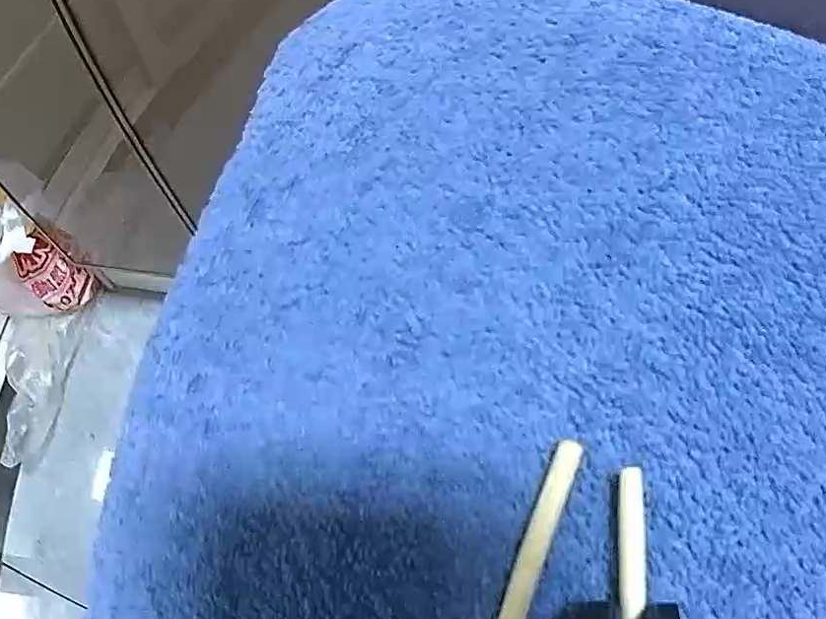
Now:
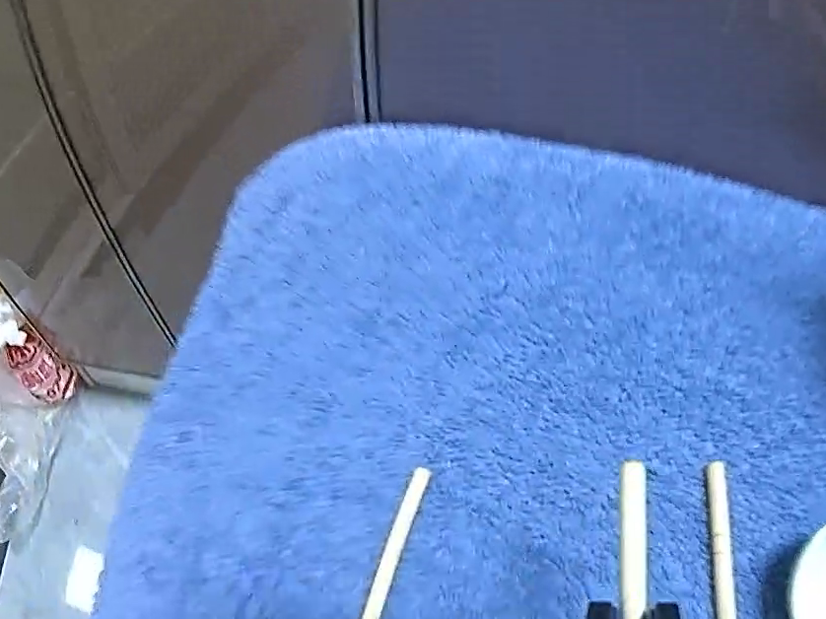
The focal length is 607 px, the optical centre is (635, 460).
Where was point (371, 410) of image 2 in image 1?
[484, 346]
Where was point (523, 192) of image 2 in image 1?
[682, 58]
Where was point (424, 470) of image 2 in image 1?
[572, 443]
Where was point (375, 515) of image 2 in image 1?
[495, 509]
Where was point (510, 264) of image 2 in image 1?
[675, 148]
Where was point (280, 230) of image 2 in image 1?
[340, 87]
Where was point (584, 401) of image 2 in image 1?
[788, 349]
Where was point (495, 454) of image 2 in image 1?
[674, 421]
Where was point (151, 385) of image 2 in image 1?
[176, 287]
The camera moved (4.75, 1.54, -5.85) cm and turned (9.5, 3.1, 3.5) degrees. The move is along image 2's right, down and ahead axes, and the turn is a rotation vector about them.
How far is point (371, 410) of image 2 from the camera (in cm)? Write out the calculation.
Same point in image 1: (484, 346)
Lens distortion: too large to triangulate
Estimated depth ≈ 19.1 cm
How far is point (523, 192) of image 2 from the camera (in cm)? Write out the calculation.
Same point in image 1: (682, 58)
Lens distortion: too large to triangulate
Estimated depth ≈ 24.4 cm
